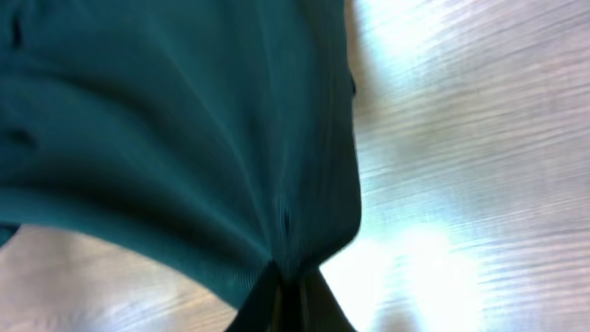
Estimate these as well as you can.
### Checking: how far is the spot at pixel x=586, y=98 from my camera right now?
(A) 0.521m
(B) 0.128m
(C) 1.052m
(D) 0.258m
(D)

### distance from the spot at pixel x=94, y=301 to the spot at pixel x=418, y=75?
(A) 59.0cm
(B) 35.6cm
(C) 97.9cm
(A)

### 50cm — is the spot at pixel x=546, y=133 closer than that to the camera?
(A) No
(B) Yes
(B)

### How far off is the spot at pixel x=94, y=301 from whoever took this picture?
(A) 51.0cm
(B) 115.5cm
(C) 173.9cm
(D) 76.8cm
(A)

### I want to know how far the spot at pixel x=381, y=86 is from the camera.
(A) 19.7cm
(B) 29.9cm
(B)

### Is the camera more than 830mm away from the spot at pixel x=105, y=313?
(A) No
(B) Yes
(A)

